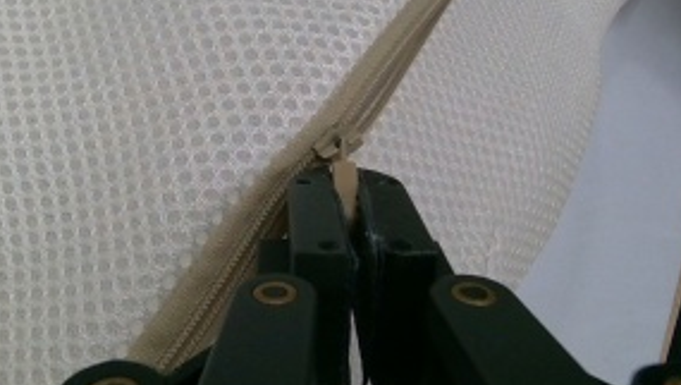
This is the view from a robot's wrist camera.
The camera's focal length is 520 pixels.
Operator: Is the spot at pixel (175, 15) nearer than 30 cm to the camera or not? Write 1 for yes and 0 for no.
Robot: 1
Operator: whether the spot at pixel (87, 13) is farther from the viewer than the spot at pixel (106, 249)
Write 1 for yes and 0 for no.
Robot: 1
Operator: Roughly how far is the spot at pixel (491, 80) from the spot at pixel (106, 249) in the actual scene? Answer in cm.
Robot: ~13.8 cm
